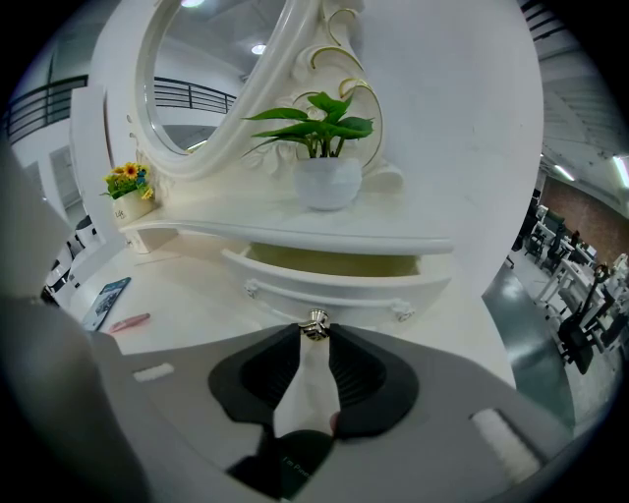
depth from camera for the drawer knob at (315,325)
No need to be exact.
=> 10 cm
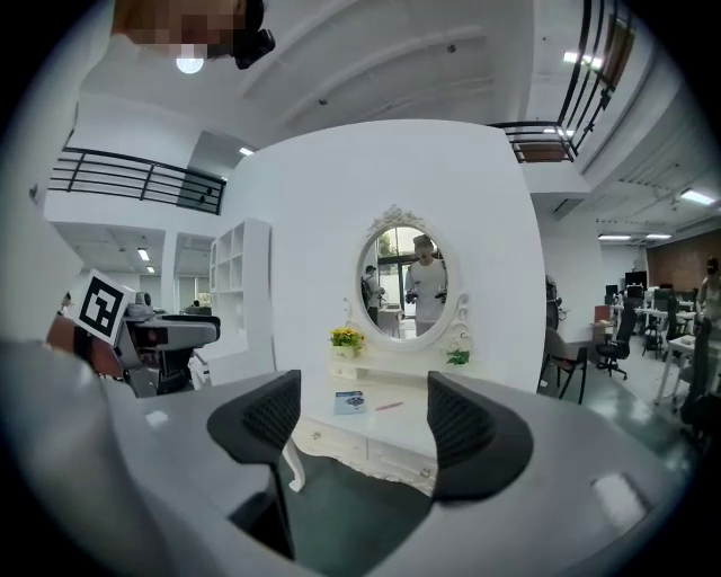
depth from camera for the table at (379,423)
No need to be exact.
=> 47 cm
